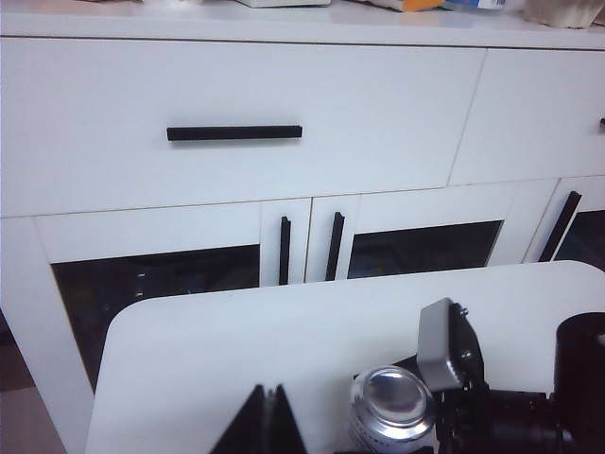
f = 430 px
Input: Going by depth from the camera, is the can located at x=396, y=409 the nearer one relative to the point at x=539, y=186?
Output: Yep.
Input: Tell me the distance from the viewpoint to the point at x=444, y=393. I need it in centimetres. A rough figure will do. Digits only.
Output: 33
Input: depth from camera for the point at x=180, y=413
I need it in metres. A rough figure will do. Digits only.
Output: 0.43
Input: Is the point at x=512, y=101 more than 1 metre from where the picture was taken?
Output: Nope.
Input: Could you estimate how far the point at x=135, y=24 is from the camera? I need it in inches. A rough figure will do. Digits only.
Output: 16
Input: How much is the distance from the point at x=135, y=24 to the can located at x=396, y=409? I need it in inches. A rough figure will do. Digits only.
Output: 16
